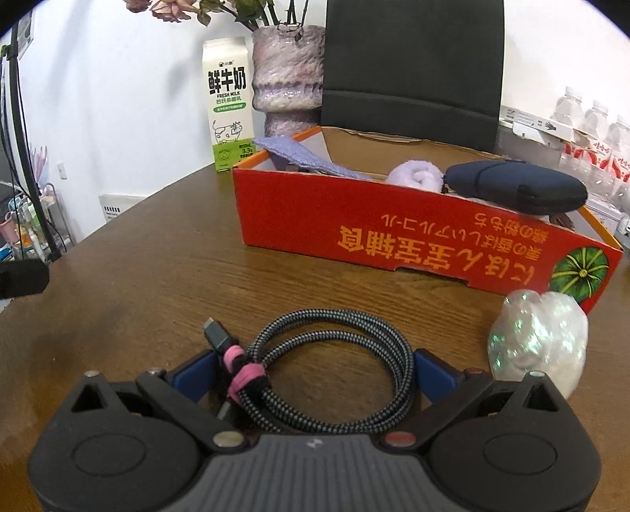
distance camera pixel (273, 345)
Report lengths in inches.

7 in.

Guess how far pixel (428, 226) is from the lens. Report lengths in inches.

7 in.

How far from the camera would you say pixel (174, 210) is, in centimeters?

33 cm.

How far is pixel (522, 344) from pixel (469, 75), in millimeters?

348 mm.

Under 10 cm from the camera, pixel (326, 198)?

No.

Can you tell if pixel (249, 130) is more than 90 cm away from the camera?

No.

